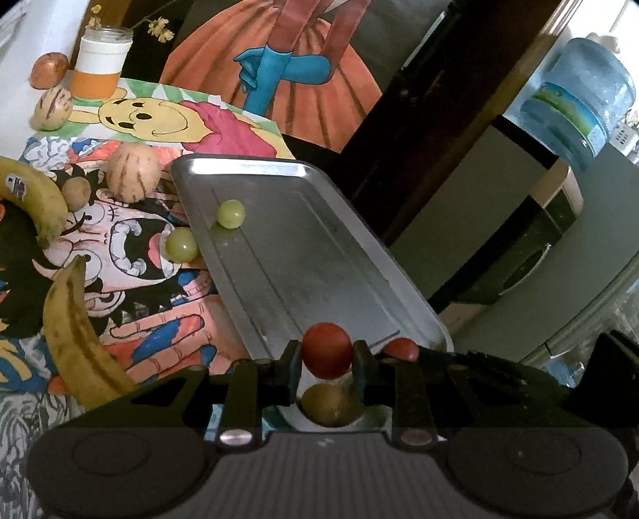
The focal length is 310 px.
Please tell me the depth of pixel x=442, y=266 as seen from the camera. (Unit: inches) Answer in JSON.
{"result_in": 30.5}
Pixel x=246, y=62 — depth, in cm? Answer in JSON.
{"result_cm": 63.1}
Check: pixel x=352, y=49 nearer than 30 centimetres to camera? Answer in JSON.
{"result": false}
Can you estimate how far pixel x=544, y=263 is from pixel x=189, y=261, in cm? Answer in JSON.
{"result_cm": 95.5}
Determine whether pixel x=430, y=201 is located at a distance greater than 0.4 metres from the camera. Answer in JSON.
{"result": true}
